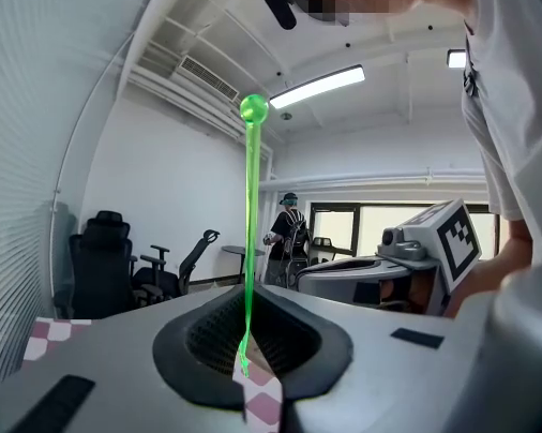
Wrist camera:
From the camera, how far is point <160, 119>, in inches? 68.4in
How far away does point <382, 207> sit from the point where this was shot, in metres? 2.628m
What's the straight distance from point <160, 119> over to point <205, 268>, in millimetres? 2471mm
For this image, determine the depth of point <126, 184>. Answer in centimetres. 149.0cm
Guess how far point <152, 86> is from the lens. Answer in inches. 51.1in
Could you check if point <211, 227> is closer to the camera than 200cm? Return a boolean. False
